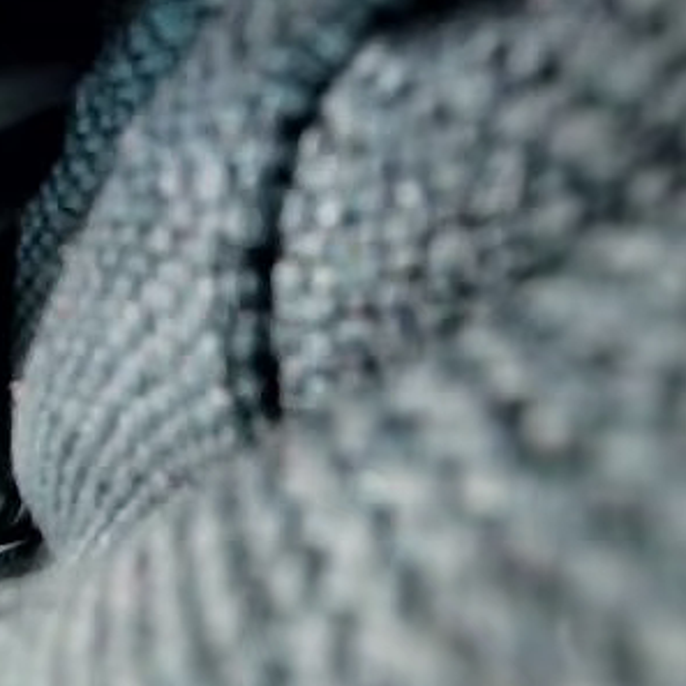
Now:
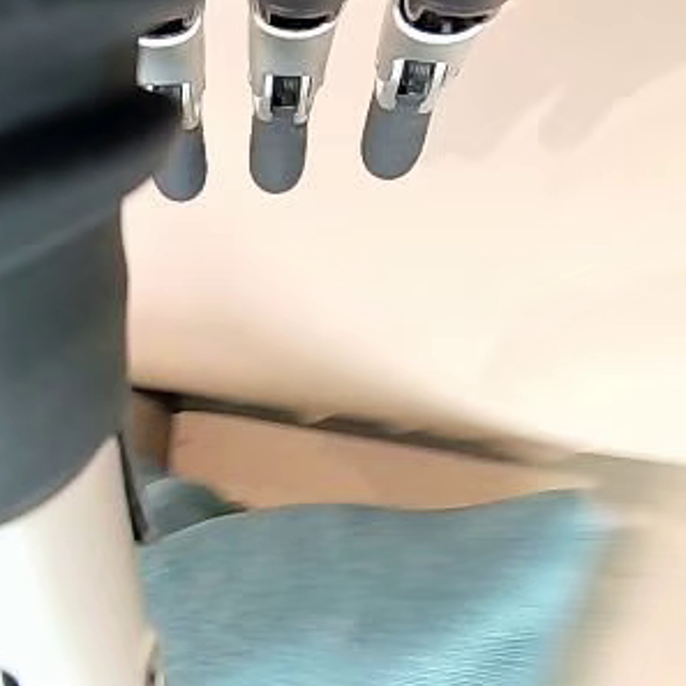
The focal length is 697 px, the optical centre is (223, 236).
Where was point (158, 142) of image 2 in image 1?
on the gripper
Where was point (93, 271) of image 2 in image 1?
on the gripper
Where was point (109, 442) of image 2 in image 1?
on the gripper
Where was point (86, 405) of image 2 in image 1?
on the gripper
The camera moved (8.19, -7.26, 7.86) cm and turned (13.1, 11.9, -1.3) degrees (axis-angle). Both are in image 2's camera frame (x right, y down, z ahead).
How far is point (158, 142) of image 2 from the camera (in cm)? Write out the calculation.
Match in image 1: it moves with the camera, so can't triangulate
Estimated depth ≈ 6.8 cm
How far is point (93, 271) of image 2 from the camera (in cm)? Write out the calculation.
Match in image 1: it moves with the camera, so can't triangulate
Estimated depth ≈ 6.8 cm
